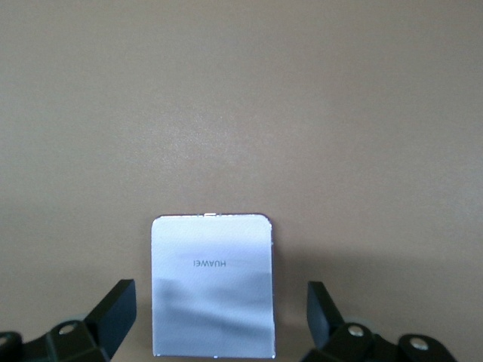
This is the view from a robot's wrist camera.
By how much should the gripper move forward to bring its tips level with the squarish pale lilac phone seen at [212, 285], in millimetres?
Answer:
Along the tool axis, the squarish pale lilac phone seen at [212, 285] sits beyond the tool tip by 12 millimetres.
